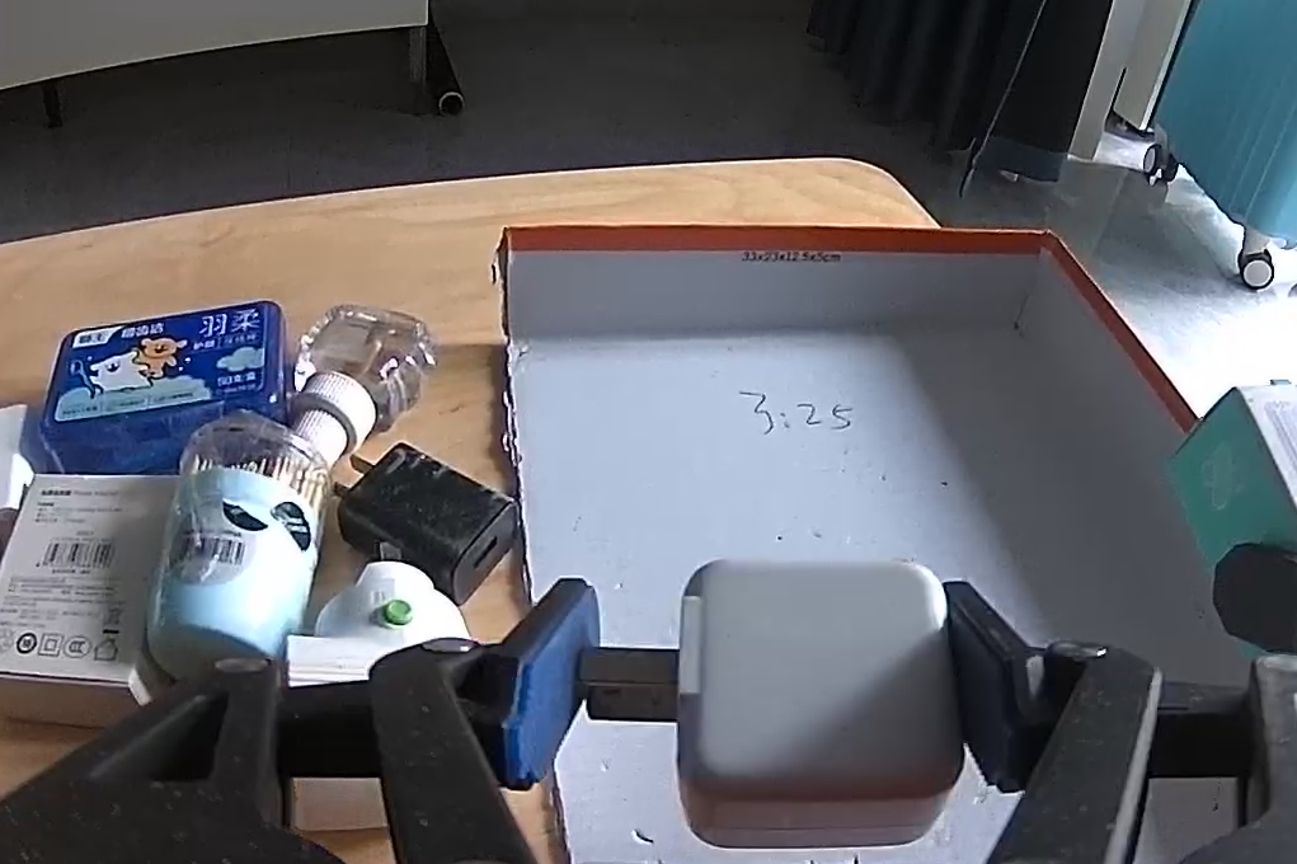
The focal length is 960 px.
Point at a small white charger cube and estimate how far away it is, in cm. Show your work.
Position in the image: (817, 674)
Edges: (678, 705), (955, 705)
Apparent size = 955 - 678 = 277 px
Actual size ≈ 3.6 cm
Depth = focal length * actual size / apparent size = 960 * 3.6 / 277 = 12.5 cm
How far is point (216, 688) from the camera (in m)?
0.084
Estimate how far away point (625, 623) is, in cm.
27.0
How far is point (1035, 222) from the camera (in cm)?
131.7
